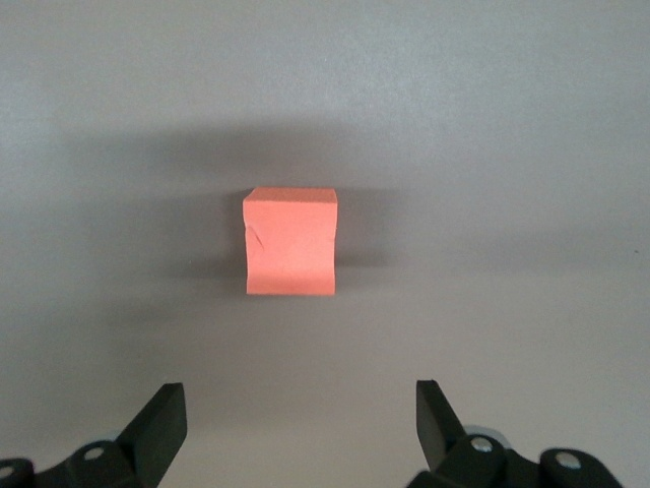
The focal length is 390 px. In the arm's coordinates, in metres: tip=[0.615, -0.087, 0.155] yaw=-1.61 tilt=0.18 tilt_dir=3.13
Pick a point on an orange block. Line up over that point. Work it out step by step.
Orange block: pixel (290, 241)
Going straight down, the gripper lands at: (309, 285)
Gap right in the image: about -0.011 m
Gap up in the image: about 0.031 m
Image right, in the arm's axes = (cos(yaw), sin(yaw)) = (cos(-1.61), sin(-1.61)) = (-0.039, -0.999)
Image up, in the arm's axes = (-sin(yaw), cos(yaw)) = (0.999, -0.039)
Move = gap right * image right + gap up * image up = -0.011 * (-0.039, -0.999) + 0.031 * (0.999, -0.039) = (0.031, 0.010) m
Goal = tip + move = (0.615, -0.087) + (0.031, 0.010) = (0.646, -0.077) m
Length of the move = sqrt(0.031^2 + 0.010^2) = 0.033 m
Lined up to begin with (within 0.02 m)? 0.033 >= 0.02, so no
